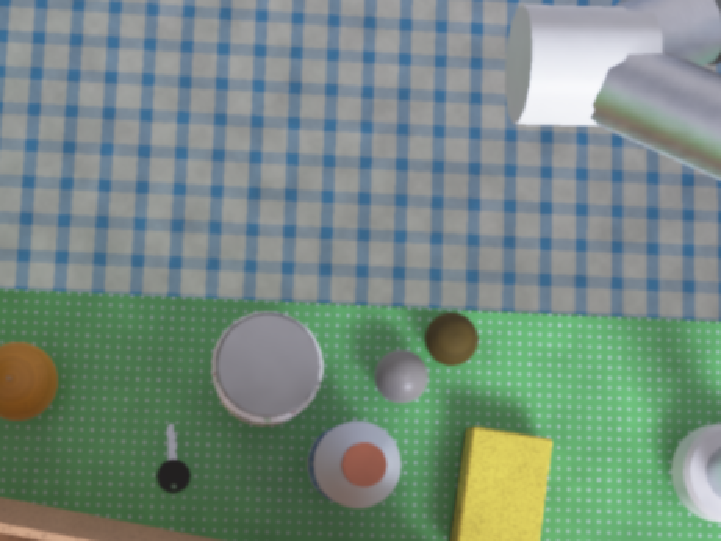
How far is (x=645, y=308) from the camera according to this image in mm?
1821

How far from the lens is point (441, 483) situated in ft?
3.041

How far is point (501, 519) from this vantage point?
0.892m

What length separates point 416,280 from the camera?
1.791 meters

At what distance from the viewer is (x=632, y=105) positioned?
0.571 metres
